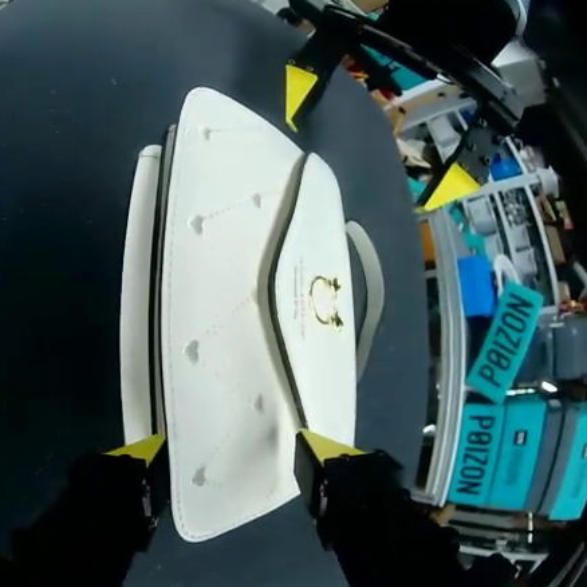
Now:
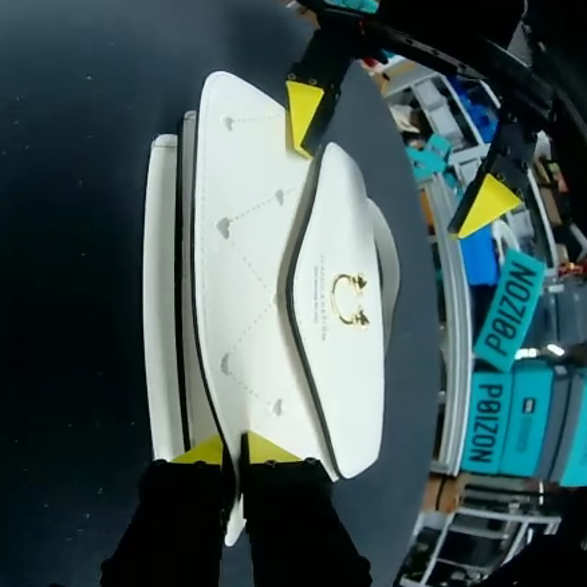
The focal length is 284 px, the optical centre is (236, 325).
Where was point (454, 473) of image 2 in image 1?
[441, 504]
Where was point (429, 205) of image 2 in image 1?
[431, 238]
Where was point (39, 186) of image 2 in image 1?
[39, 182]
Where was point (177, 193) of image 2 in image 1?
[157, 199]
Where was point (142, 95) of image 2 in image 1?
[140, 110]
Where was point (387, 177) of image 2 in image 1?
[380, 202]
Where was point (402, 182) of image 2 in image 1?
[397, 209]
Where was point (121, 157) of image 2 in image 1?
[112, 164]
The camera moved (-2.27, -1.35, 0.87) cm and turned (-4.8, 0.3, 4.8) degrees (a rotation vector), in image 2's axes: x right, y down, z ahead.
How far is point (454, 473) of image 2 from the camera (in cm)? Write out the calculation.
Match in image 1: (441, 504)
Lens distortion: too large to triangulate
Depth by eye ≈ 63.0 cm
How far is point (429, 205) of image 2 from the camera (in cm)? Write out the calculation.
Match in image 1: (431, 238)
Lens distortion: too large to triangulate
Depth by eye ≈ 71.5 cm
